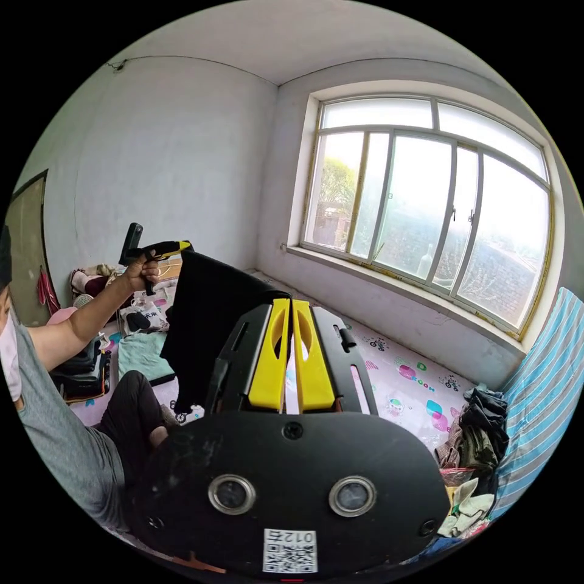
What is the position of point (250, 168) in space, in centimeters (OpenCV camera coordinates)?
(-66.9, -208.6, 221.2)

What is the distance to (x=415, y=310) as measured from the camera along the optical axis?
148.7cm

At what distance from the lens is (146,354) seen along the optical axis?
0.966 m

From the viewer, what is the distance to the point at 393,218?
1652mm

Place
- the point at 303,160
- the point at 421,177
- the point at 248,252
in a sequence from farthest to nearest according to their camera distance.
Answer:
the point at 248,252 → the point at 303,160 → the point at 421,177

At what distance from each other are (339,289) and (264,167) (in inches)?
93.37

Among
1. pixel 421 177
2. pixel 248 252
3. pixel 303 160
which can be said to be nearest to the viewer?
pixel 421 177

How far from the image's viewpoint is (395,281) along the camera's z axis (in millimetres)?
1668

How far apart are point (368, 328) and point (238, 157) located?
118.73 inches

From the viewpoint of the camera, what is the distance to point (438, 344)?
136.9 cm

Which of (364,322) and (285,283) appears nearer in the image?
(364,322)

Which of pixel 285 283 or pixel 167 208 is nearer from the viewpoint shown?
pixel 167 208

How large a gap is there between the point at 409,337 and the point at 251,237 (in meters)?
2.827

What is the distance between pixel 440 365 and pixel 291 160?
10.638 ft

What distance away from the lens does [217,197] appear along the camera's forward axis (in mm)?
2103

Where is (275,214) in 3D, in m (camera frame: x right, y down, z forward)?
(-0.280, -1.357, 2.517)

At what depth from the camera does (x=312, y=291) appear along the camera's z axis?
238.6 centimetres

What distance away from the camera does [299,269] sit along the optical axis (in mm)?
2455

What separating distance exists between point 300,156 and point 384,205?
132.8 centimetres

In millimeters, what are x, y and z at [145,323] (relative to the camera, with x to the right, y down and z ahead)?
(-1382, 226, 1231)

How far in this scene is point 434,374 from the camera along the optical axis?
1264mm

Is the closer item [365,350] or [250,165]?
[365,350]

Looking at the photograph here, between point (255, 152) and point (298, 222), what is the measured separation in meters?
1.398
